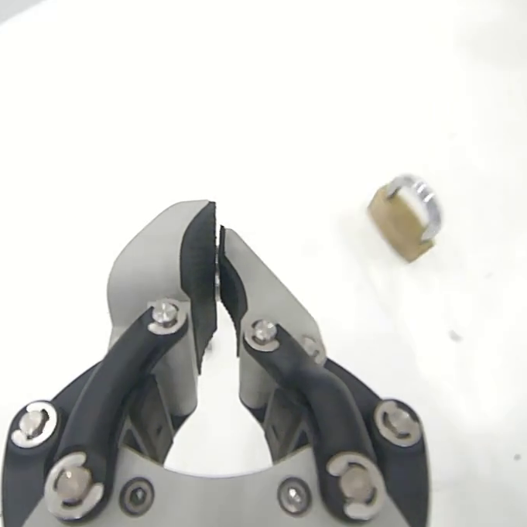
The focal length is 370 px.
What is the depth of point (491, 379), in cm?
20.7
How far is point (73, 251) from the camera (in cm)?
27.2
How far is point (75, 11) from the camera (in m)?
0.348
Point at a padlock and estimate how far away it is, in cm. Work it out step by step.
Position in the image: (405, 217)
Opposite edges: (387, 183), (430, 247)
Span in the image = √((430 − 387)² + (247 − 183)²) = 77 px
True span ≈ 4.5 cm
Distance from the camera = focal length × true span / span in the image = 370 × 4.5 / 77 = 21.6 cm
